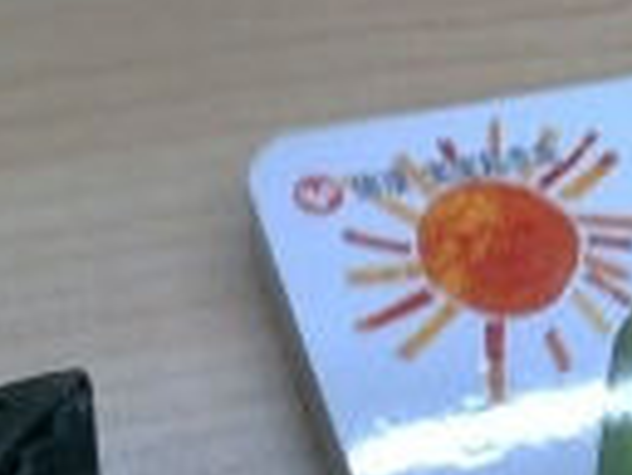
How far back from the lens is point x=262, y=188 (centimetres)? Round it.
16 cm
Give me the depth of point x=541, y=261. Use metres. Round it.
0.15 m
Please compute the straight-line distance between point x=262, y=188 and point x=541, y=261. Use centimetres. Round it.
4 cm
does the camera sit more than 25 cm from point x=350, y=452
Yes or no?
no
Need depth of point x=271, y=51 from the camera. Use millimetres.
182 mm
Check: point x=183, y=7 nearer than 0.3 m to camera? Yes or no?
yes
